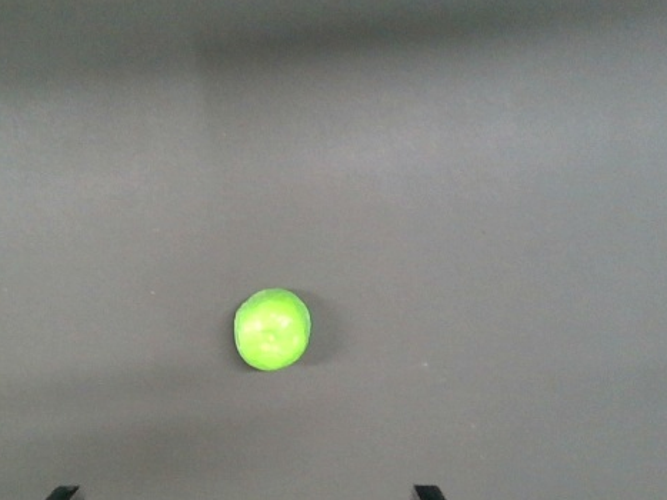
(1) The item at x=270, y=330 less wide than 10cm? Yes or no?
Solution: yes
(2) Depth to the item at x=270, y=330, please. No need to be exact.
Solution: 50cm
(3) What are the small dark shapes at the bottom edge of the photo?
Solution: They are most likely the tips of the gripper's fingers.
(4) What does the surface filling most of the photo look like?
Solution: It is a plain, smooth grey surface with a few tiny specks.
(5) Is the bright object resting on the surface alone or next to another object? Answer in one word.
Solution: Alone
